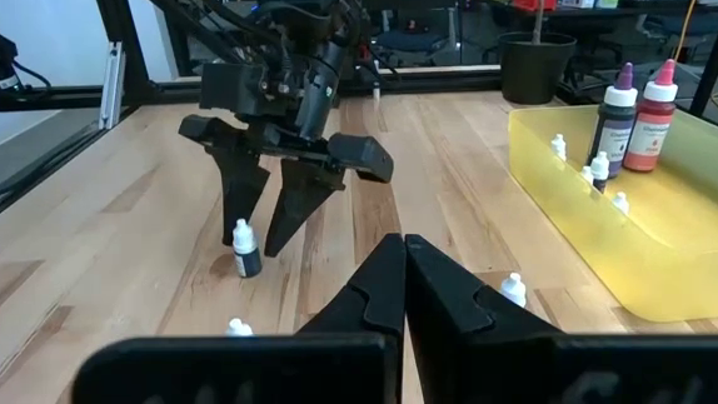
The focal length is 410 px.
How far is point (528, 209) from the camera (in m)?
0.39
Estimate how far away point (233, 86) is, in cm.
26.9
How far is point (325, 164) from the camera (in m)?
0.30
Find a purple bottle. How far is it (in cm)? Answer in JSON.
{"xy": [618, 108], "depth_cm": 40.9}
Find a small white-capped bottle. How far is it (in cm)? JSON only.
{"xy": [513, 287], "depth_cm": 25.1}
